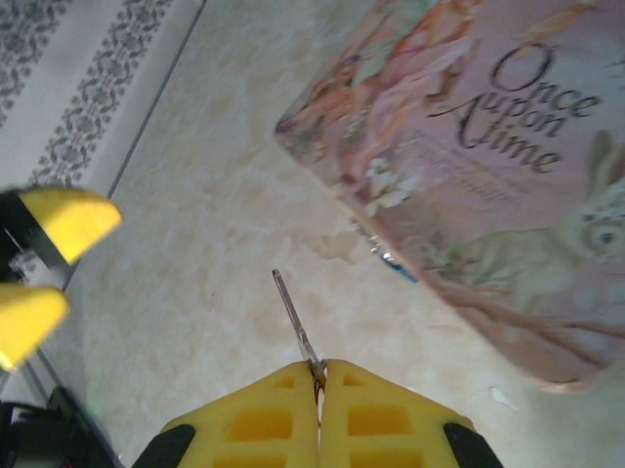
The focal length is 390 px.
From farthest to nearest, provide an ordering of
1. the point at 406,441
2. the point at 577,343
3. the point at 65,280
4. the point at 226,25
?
1. the point at 65,280
2. the point at 226,25
3. the point at 577,343
4. the point at 406,441

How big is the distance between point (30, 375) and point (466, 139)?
28.43 inches

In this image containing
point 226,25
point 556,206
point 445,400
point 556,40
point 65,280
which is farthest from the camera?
point 65,280

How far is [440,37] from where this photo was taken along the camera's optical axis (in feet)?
0.733

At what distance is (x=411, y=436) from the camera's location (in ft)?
0.200

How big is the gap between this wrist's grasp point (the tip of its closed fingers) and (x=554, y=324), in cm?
10.0

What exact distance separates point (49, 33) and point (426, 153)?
714mm

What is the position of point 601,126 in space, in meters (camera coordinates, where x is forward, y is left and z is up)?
(0.155, -0.118, 0.046)

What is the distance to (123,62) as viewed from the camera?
0.713 m

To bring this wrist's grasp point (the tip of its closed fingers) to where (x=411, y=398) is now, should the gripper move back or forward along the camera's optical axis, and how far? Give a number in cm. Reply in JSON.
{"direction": "back", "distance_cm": 2.0}

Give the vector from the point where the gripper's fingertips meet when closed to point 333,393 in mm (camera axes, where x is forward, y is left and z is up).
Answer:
(-19, -3, 5)

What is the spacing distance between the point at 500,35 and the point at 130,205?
56.8 cm

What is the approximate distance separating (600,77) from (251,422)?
192 mm

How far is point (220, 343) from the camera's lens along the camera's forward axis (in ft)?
1.215

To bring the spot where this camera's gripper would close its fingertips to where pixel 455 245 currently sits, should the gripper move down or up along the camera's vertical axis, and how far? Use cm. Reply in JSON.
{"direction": "up", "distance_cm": 3.2}

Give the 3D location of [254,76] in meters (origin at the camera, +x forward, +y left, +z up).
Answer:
(0.514, 0.078, 0.217)

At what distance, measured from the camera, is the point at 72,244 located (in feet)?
0.918

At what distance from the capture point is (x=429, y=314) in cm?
25.8

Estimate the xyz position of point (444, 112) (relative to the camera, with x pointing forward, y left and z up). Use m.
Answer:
(0.204, -0.071, 0.067)

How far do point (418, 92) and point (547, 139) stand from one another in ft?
0.261

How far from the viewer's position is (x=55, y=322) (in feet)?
0.623

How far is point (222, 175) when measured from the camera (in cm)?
47.6

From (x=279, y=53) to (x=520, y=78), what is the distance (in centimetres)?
38.1

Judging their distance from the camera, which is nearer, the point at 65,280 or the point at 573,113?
the point at 573,113

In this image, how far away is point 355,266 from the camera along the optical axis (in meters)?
0.307

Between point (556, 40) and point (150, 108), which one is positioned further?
point (150, 108)

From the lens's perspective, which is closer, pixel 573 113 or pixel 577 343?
pixel 577 343
